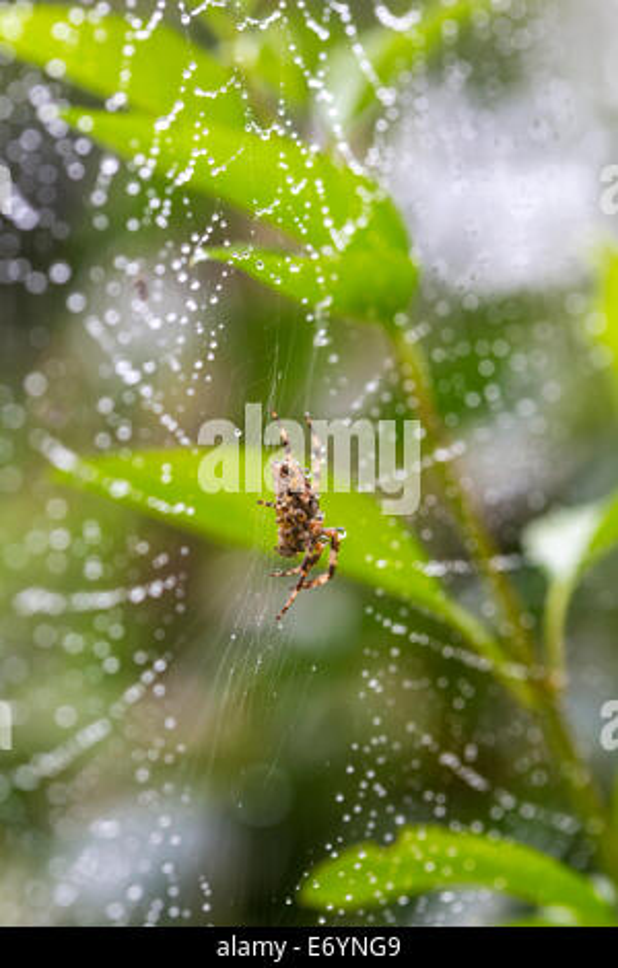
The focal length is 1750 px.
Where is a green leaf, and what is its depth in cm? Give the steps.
Location: (254, 530)
Edges: (73, 456), (518, 670)
Size in the image = √((518 − 73)² + (670 − 456)²) = 494 px
Real size ≈ 7.1 cm
Depth = focal length × real size ÷ size in the image = 1750 × 7.1 ÷ 494 = 25.2 cm
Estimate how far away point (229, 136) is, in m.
0.218
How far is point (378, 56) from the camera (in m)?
0.311
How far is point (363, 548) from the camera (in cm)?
25.4
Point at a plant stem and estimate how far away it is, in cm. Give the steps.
Location: (464, 499)
Edges: (402, 334), (530, 664)
Size in the image = √((530 − 402)² + (664 − 334)²) = 354 px
Real size ≈ 5.7 cm
Depth = focal length × real size ÷ size in the image = 1750 × 5.7 ÷ 354 = 28.2 cm
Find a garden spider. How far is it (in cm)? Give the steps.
Location: (301, 517)
Edges: (275, 415), (307, 588)
Size in the image = √((307 − 275)² + (588 − 415)²) = 176 px
Real size ≈ 2.3 cm
Depth = focal length × real size ÷ size in the image = 1750 × 2.3 ÷ 176 = 22.9 cm
